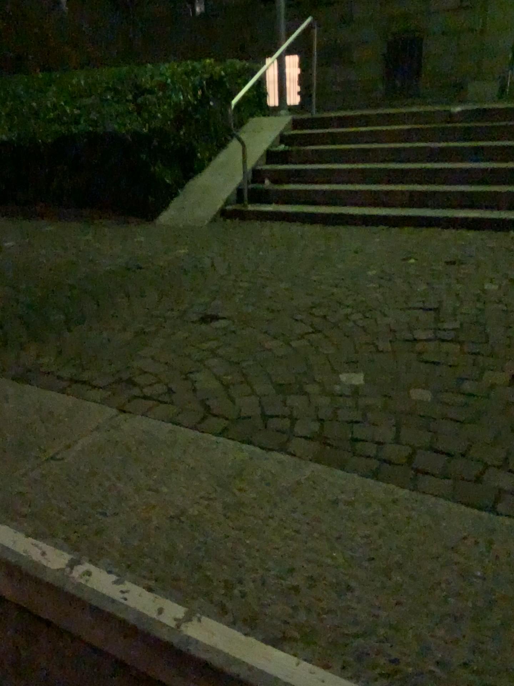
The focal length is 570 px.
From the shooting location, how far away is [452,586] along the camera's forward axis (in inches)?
46.0

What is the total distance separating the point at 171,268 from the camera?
3.72 m

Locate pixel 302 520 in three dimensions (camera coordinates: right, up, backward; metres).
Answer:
(0.11, -0.45, -1.38)

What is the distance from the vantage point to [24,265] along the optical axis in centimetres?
396

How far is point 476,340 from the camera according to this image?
2371 millimetres

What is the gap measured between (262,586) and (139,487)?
0.49 metres

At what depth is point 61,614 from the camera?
1.25m

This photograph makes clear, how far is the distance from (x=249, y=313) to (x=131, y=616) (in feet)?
5.99

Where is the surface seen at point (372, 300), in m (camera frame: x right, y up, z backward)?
(0.60, 0.18, -2.91)

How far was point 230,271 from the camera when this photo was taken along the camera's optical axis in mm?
3582

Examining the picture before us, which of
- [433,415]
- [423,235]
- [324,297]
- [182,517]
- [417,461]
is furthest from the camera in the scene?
[423,235]

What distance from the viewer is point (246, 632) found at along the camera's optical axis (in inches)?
42.7

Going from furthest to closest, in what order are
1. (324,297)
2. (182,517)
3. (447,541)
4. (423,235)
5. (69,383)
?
(423,235), (324,297), (69,383), (182,517), (447,541)

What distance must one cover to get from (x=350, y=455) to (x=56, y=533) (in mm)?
817

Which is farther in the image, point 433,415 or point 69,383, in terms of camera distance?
point 69,383

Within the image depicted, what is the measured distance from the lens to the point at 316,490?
1.48 m

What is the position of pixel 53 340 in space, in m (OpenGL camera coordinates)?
(-0.93, -0.02, -2.62)

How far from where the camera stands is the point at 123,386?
213 cm

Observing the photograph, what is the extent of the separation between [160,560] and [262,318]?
1.60 m

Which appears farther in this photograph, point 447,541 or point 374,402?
point 374,402

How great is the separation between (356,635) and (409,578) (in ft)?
0.63

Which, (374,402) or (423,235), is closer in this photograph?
(374,402)

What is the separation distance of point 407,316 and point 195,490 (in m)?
1.54
